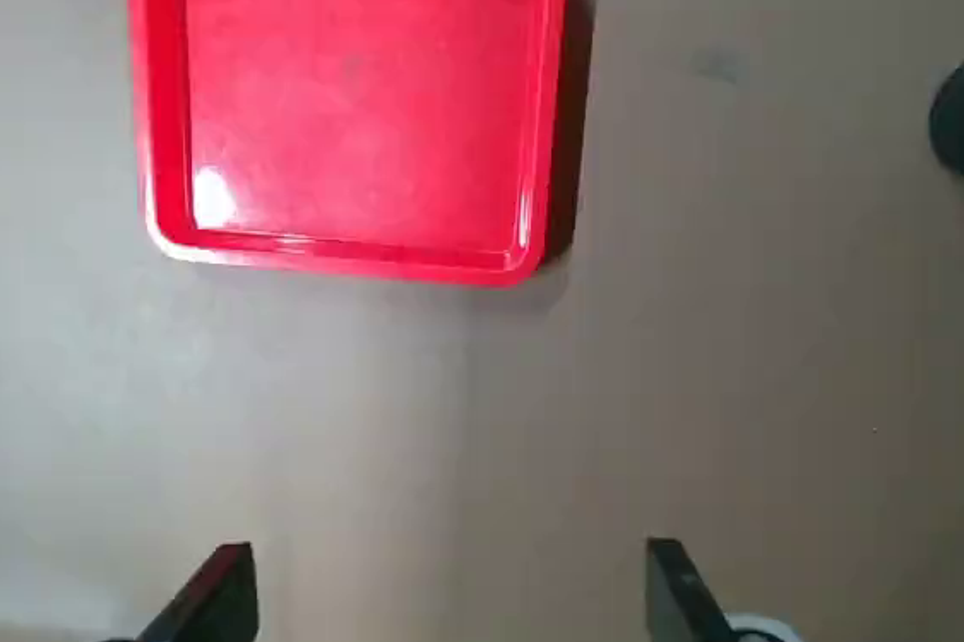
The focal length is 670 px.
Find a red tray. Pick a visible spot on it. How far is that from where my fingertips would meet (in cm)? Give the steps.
Where the fingertips would meet: at (455, 546), depth ≈ 15.6 cm
Red tray: at (346, 72), depth ≈ 52.4 cm
Forward = object depth − fingertip depth = 52.4 − 15.6 = 36.8 cm
Right of the fingertips ≈ -10.7 cm
Down from the fingertips ≈ -24.7 cm
Straight-line distance = √(forward² + right² + down²) = √(36.8² + (-10.7)² + (-24.7)²) = 45.6 cm
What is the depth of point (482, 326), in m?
0.56
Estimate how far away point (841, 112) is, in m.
0.49
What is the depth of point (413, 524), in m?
0.61
